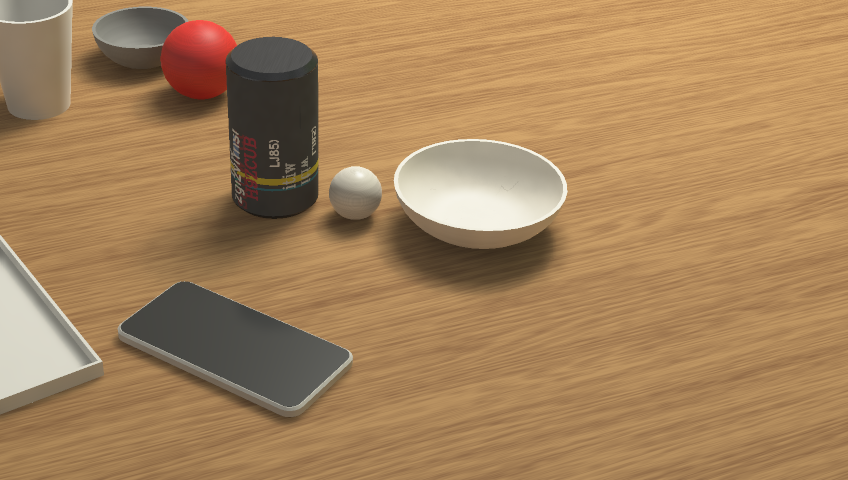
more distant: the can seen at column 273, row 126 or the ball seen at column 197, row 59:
the ball
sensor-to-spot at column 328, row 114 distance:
1.16 metres
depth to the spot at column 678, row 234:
1.03 metres
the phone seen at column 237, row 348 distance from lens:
0.89 metres
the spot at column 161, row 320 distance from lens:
0.91 metres
